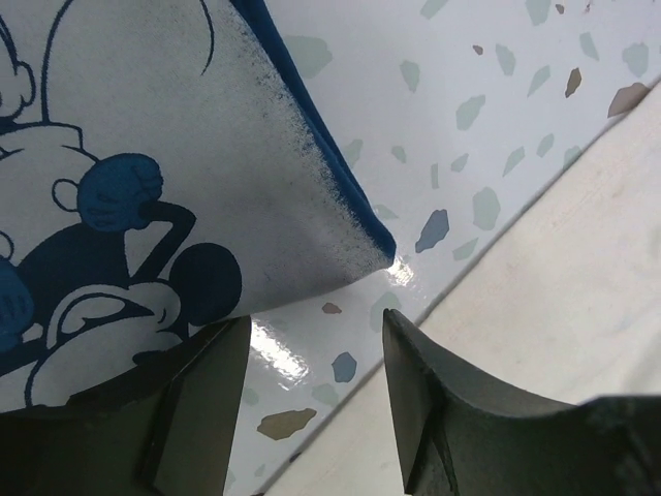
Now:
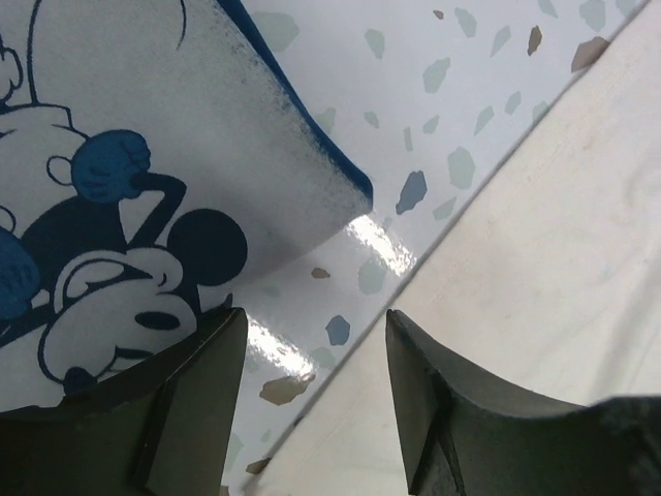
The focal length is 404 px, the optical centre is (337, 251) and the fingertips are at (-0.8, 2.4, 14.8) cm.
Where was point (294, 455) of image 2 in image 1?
[288, 492]
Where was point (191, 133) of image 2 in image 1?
[207, 163]
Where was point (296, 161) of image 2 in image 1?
[313, 206]
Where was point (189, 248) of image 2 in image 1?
[190, 283]
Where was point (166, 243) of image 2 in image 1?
[168, 277]
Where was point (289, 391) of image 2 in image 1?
[288, 426]
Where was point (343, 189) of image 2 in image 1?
[360, 245]
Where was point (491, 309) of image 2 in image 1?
[502, 353]
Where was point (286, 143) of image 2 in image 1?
[303, 185]
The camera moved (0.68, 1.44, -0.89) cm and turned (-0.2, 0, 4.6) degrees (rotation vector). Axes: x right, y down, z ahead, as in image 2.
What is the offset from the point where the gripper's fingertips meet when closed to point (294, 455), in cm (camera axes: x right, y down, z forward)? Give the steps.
In image 1: (288, 492)
Lens distortion: small
Corrected for the turn = (288, 492) rotated by (0.2, 0, -4.6) degrees = (307, 493)
Shift in y = 493 − 455 = 38 px
Pixels from centre = 493 − 251 = 242 px
Depth = (focal length × move down − pixels from centre × move ahead) ÷ shift = (404 × 1.44 − 242 × (-0.89)) ÷ 38 = (581.76 − (-215.38)) ÷ 38 = 797.14 ÷ 38 = 21.0 cm
Right of the camera = (x − centre x) × depth ÷ focal length = (294 − 337) × 21.0 ÷ 404 = -2.2 cm
Down from the camera = (y − centre y) × depth ÷ focal length = (455 − 251) × 21.0 ÷ 404 = 10.6 cm
From the fingertips = (right, down, depth) − fingertips = (-2.2, 10.6, 21.0) − (-0.8, 2.4, 14.8) = (-1.4, 8.2, 6.2) cm
Would closing now pinch that exact spot? no
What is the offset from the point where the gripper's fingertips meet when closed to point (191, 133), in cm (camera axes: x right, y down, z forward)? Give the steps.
In image 1: (207, 163)
Lens distortion: small
Corrected for the turn = (207, 163) rotated by (0.2, 0, -4.6) degrees = (200, 172)
Shift in y = 172 − 133 = 39 px
Pixels from centre = 172 − 251 = -79 px
Depth = (focal length × move down − pixels from centre × move ahead) ÷ shift = (404 × 1.44 − (-79) × (-0.89)) ÷ 39 = (581.76 − 70.31) ÷ 39 = 511.45 ÷ 39 = 13.1 cm
Right of the camera = (x − centre x) × depth ÷ focal length = (191 − 337) × 13.1 ÷ 404 = -4.7 cm
Down from the camera = (y − centre y) × depth ÷ focal length = (133 − 251) × 13.1 ÷ 404 = -3.8 cm
From the fingertips = (right, down, depth) − fingertips = (-4.7, -3.8, 13.1) − (-0.8, 2.4, 14.8) = (-3.9, -6.2, -1.7) cm
Would closing now pinch that exact spot? no
